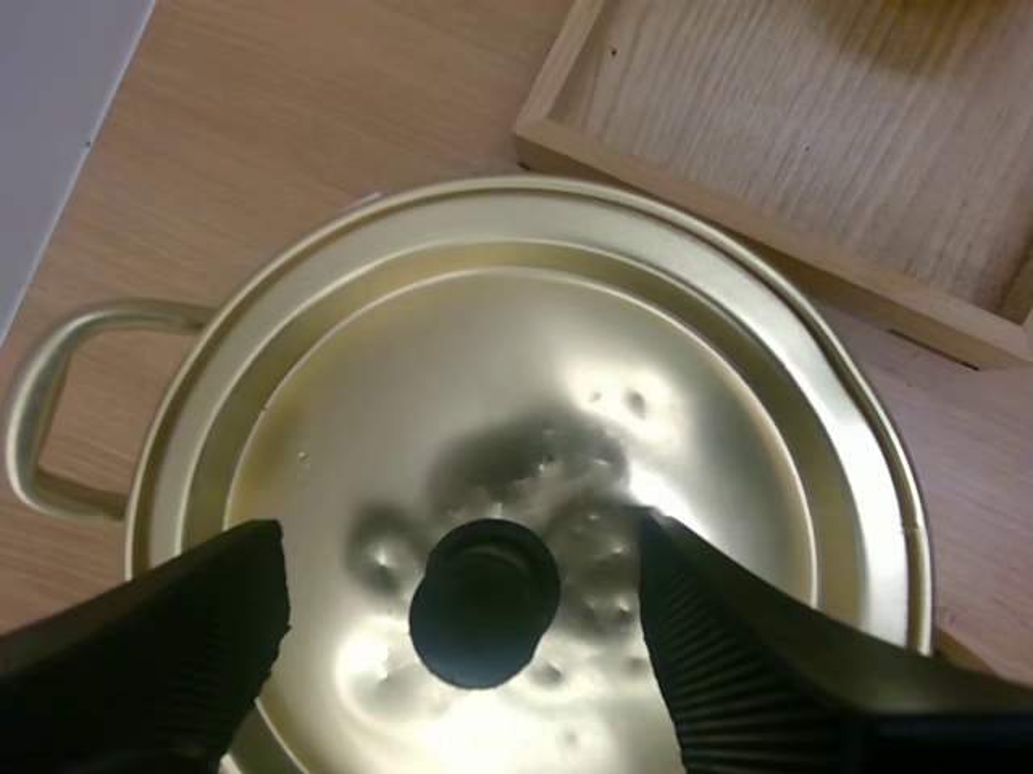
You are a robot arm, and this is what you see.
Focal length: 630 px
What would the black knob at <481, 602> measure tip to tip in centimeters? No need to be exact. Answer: 3 cm
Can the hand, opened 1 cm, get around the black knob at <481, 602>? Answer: no
